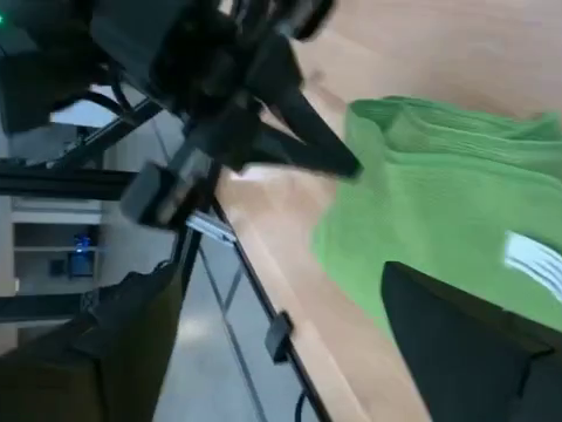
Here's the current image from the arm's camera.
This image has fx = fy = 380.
From the green towel located at [480, 199], the jaws are off to the left as seen in the photo.
Sideways direction for the white tag to reach alignment with the gripper, in image terms: left.
